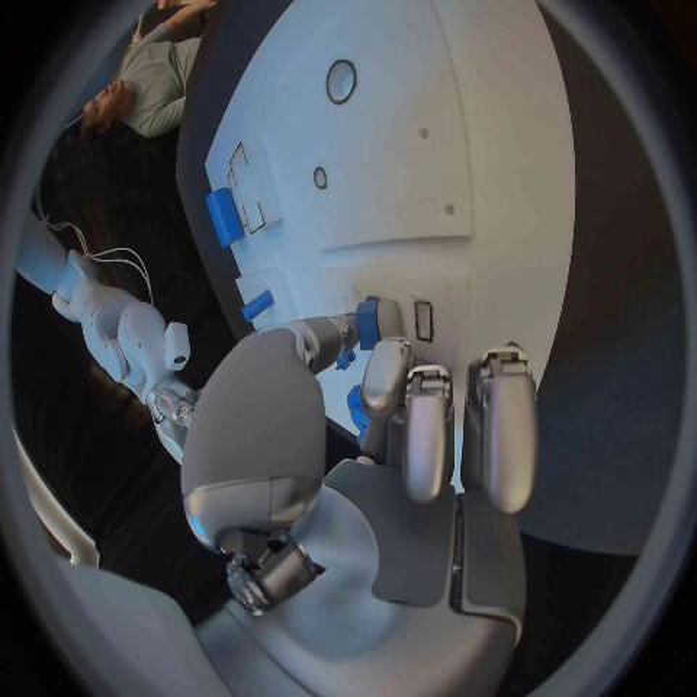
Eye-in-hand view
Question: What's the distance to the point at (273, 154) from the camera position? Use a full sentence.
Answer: Relative to the camera, the point at (273, 154) sits at a depth of 13.0 cm.

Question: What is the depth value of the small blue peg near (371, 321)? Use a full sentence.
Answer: The depth at the small blue peg near (371, 321) is 12.4 cm.

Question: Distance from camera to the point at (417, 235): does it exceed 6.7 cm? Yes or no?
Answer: yes

